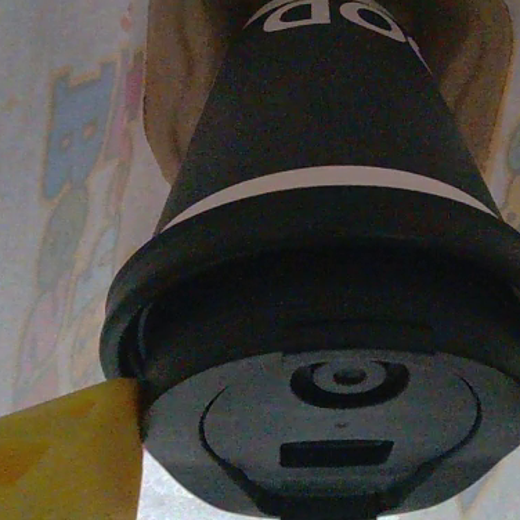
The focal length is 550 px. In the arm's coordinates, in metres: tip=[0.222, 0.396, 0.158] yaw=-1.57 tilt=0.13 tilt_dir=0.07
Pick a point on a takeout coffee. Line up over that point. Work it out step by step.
Takeout coffee: pixel (333, 202)
Spot straight below the gripper: (338, 408)
Offset right in the picture ~ 0.000 m
Offset up in the picture ~ 0.037 m
Picture right, in the arm's axes = (cos(yaw), sin(yaw)) = (cos(-1.57), sin(-1.57)) = (0.001, -1.000)
Picture up, in the arm's axes = (-sin(yaw), cos(yaw)) = (1.000, 0.001)
Move = offset right * picture right + offset up * picture up = 0.000 * (0.001, -1.000) + 0.037 * (1.000, 0.001) = (0.037, 0.000) m
Goal = tip + move = (0.222, 0.396) + (0.037, 0.000) = (0.259, 0.396) m
Length of the move = sqrt(0.037**2 + 0.000**2) = 0.037 m
Lined up to begin with (within 0.02 m)? 0.037 >= 0.02, so no
